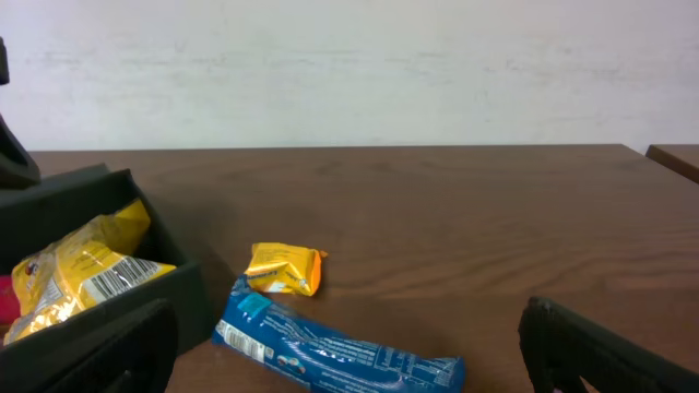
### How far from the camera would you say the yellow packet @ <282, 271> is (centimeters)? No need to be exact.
Approx. 31 cm.

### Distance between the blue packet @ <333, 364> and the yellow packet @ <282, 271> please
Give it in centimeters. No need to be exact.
Approx. 11 cm.

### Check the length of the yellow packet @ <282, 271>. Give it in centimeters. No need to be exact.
Approx. 6 cm.

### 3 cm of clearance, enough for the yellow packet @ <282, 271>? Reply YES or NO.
NO.

